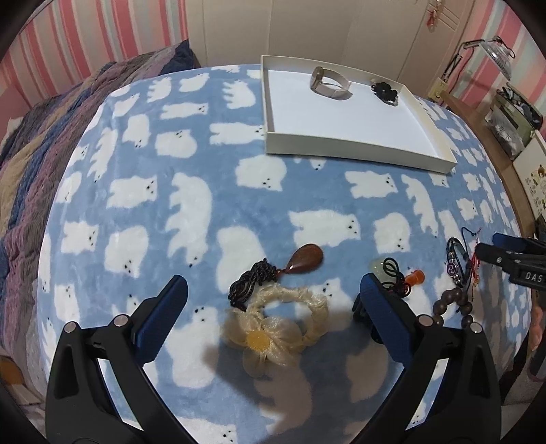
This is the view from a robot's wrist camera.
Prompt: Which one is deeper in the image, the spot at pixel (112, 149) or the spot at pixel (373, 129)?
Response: The spot at pixel (373, 129).

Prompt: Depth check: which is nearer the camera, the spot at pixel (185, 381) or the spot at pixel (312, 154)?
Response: The spot at pixel (185, 381).

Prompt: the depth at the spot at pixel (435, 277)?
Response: 19.6 cm.

